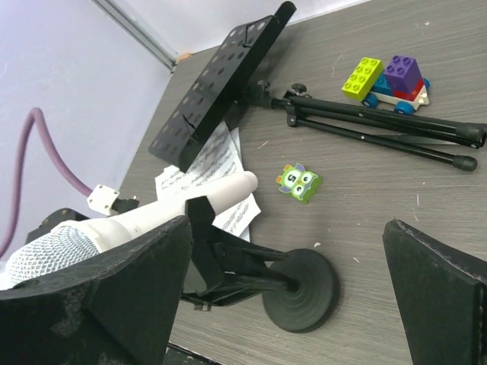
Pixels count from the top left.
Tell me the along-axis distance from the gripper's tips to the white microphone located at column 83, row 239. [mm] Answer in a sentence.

The along-axis distance from the fingertips to the white microphone located at column 83, row 239 works out to 21 mm.

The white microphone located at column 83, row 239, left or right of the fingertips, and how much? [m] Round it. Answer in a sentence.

I need to move sideways to line up with the white microphone located at column 83, row 239, and the move is 0.12 m left.

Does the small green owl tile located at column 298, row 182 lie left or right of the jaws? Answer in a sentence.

Compared with the jaws, the small green owl tile located at column 298, row 182 is off to the right.

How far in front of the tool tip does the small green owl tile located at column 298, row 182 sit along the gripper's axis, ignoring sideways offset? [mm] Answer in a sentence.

Moving straight along its axis, the tool tip reaches the level of the small green owl tile located at column 298, row 182 after 259 mm.

